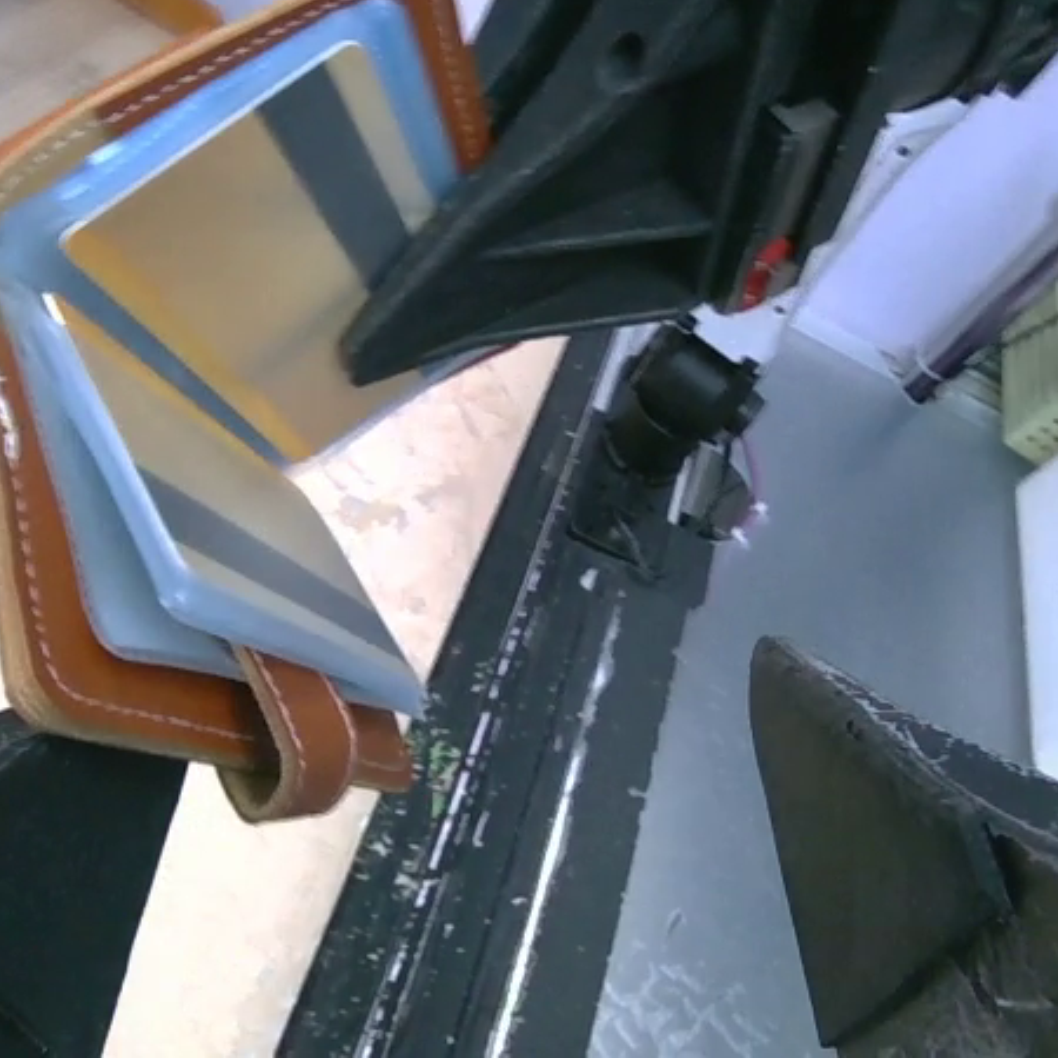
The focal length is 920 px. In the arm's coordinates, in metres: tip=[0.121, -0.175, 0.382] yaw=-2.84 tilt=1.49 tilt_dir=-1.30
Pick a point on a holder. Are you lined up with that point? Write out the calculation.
Holder: at (3, 516)
Going straight down, the gripper lands at: (239, 1005)
Offset right in the picture ≈ -0.066 m
Offset up in the picture ≈ -0.008 m (as if seen from straight overhead; perspective puts the point's pixel above the landing spot)
Picture right, in the arm's axes = (cos(yaw), sin(yaw)) = (cos(-2.84), sin(-2.84)) = (-0.955, -0.297)
Picture up, in the arm's axes = (-sin(yaw), cos(yaw)) = (0.297, -0.955)
Move = offset right × picture right + offset up × picture up = -0.066 × (-0.955, -0.297) + (-0.008) × (0.297, -0.955) = (0.061, 0.027) m
New position = tip + move = (0.121, -0.175) + (0.061, 0.027) = (0.182, -0.148) m
Length of the move = √(0.061² + 0.027²) = 0.067 m
Lined up (within 0.02 m)? 0.067 ≥ 0.02, so no
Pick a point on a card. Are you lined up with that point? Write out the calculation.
Card: at (224, 259)
Going straight down, the gripper lands at: (239, 1005)
Offset right in the picture ≈ -0.052 m
Offset up in the picture ≈ 0.052 m
Picture right, in the arm's axes = (cos(yaw), sin(yaw)) = (cos(-2.84), sin(-2.84)) = (-0.955, -0.297)
Picture up, in the arm's axes = (-sin(yaw), cos(yaw)) = (0.297, -0.955)
Move = offset right × picture right + offset up × picture up = -0.052 × (-0.955, -0.297) + 0.052 × (0.297, -0.955) = (0.065, -0.034) m
New position = tip + move = (0.121, -0.175) + (0.065, -0.034) = (0.186, -0.209) m
Length of the move = √(0.065² + (-0.034)²) = 0.073 m
Lined up (within 0.02 m)? 0.073 ≥ 0.02, so no
